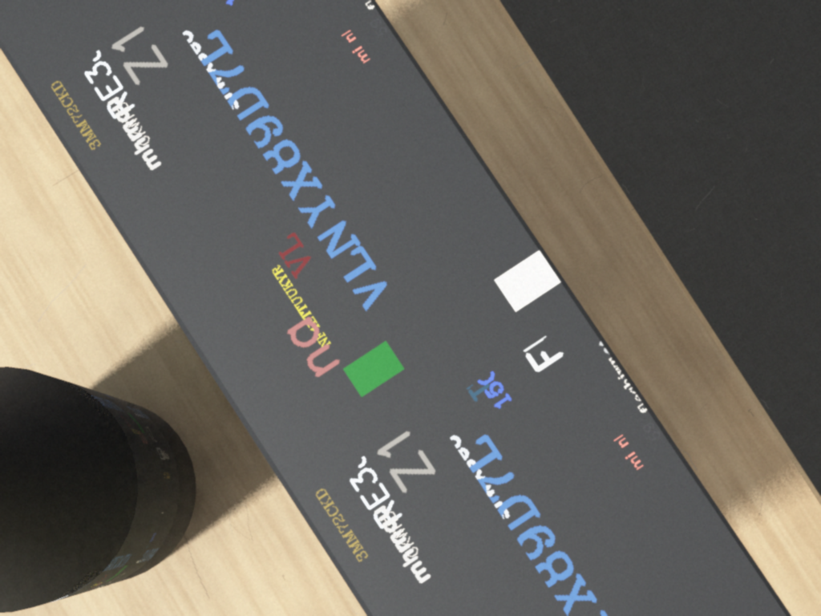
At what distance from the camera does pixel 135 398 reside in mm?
534

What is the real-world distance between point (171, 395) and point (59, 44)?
289 mm

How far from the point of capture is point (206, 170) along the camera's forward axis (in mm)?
252

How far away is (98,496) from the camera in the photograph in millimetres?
383

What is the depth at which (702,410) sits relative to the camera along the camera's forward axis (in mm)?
533

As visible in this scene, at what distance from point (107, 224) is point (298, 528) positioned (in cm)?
12.0

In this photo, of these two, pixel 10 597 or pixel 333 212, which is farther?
pixel 10 597

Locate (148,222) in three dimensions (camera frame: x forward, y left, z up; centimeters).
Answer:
(25.1, 4.1, 1.3)

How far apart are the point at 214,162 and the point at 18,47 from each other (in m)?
0.036

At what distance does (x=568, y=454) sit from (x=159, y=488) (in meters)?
0.227

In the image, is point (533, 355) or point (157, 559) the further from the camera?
point (157, 559)

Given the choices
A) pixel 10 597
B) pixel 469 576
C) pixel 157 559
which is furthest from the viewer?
pixel 157 559

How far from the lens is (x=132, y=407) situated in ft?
1.580

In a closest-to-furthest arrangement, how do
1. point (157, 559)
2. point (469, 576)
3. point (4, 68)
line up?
1. point (469, 576)
2. point (157, 559)
3. point (4, 68)

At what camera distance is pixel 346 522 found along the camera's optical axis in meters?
0.246

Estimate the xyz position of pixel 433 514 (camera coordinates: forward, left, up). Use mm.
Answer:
(246, -4, -32)

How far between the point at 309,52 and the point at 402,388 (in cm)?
5.5

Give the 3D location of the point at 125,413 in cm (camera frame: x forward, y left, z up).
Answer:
(44.7, 7.9, -2.9)

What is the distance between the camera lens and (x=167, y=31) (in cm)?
25.5

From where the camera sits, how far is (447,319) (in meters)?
0.249

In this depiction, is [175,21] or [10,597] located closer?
[175,21]

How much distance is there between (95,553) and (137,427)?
0.064m

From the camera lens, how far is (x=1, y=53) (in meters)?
0.547
